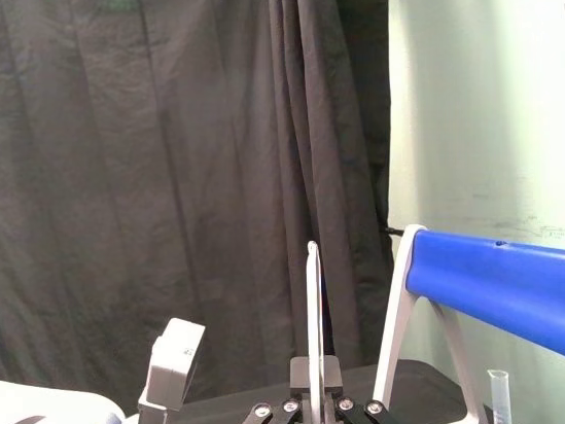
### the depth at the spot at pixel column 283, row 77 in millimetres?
1012 millimeters

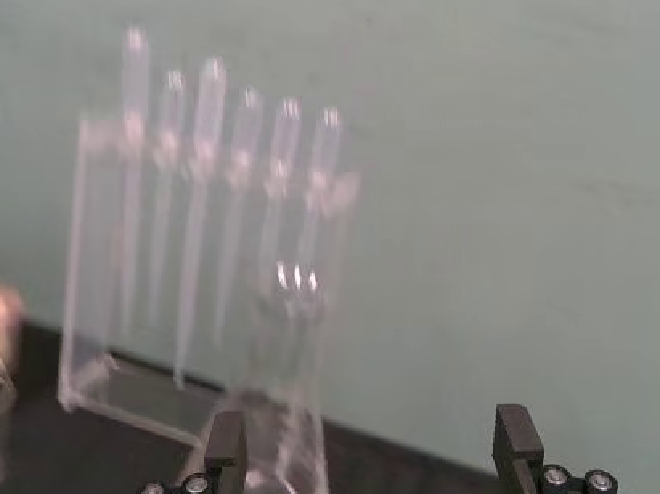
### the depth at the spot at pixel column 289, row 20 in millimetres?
634 millimeters

